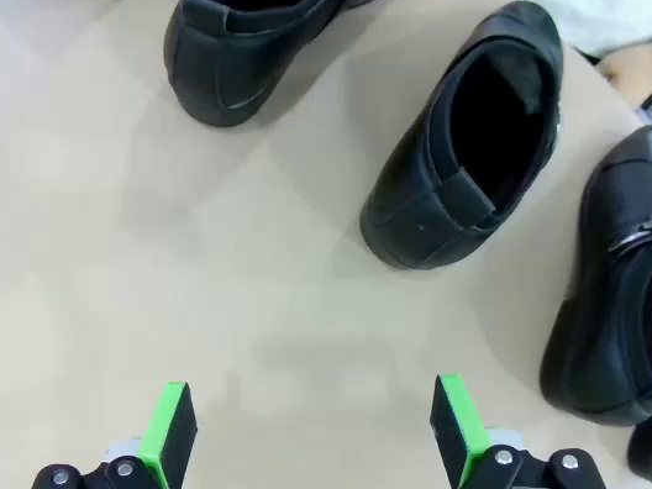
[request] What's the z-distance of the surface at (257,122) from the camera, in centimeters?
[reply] It's 27.7 centimeters away.
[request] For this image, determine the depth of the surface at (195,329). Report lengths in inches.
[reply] Approximately 9.7 inches.
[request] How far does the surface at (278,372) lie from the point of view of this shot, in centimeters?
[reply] Somewhere near 25.2 centimeters.
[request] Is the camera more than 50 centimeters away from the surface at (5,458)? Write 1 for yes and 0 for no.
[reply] 0
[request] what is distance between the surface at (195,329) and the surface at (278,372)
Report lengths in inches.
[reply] ~2.1 inches
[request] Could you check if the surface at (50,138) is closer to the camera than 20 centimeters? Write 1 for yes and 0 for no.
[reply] 0
